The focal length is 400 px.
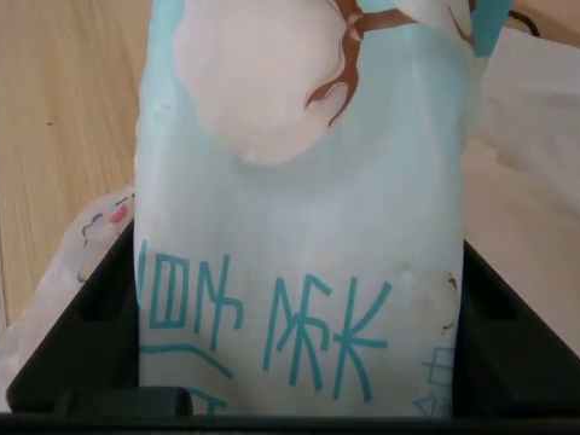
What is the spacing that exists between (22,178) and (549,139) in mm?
421

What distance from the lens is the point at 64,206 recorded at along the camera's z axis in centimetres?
27.1

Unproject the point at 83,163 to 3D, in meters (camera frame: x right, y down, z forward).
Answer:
(-0.162, -0.042, 0.296)

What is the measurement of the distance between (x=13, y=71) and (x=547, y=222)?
1.581ft

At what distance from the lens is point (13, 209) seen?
0.880 ft

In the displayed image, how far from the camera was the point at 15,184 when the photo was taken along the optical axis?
28.1cm

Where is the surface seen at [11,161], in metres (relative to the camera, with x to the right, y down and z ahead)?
(-0.223, -0.045, 0.295)

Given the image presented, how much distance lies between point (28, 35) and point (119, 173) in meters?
0.249

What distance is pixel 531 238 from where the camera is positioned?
0.284m

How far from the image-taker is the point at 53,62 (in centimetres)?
37.2

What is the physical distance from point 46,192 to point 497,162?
34.8 cm

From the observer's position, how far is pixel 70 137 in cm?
31.2

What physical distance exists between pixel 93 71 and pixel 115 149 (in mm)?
116

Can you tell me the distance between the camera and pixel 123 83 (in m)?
0.356

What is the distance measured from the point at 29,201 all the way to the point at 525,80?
42.7 centimetres

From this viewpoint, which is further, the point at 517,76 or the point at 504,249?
the point at 517,76

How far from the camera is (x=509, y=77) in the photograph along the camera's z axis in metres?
0.376

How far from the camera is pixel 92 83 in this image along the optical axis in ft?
1.161

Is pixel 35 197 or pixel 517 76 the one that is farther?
pixel 517 76

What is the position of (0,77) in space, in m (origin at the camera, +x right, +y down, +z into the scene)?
(-0.282, -0.136, 0.357)
